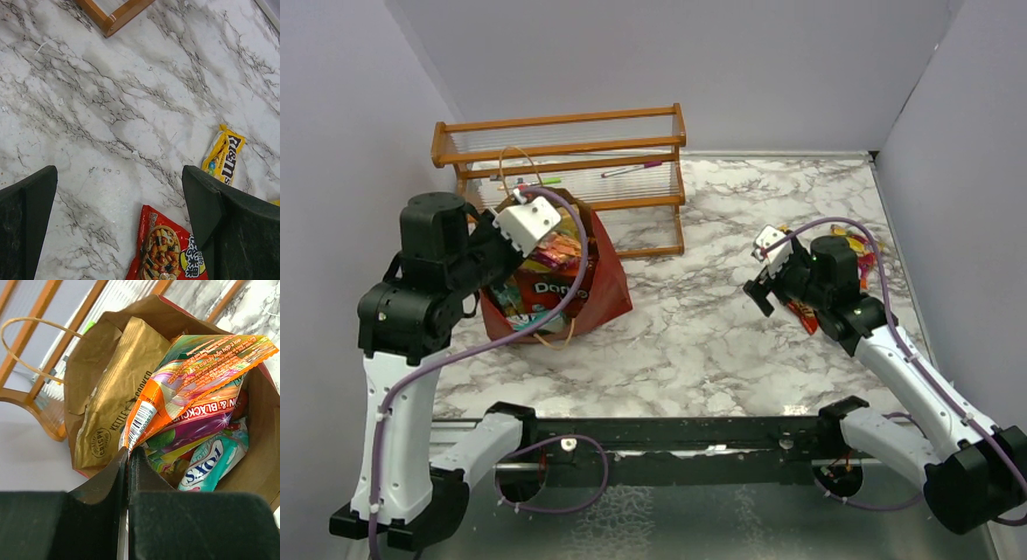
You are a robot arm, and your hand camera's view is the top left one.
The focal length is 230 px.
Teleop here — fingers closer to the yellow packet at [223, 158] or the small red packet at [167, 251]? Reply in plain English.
That would be the small red packet.
